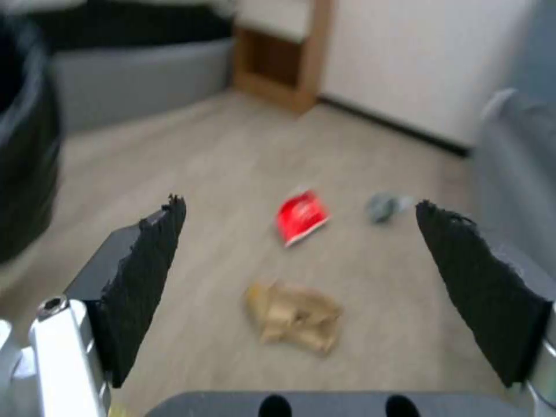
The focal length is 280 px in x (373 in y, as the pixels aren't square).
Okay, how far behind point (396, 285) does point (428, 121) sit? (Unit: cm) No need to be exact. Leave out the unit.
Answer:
74
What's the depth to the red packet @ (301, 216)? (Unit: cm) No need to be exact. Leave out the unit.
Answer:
76
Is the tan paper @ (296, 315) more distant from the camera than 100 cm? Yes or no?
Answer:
No.
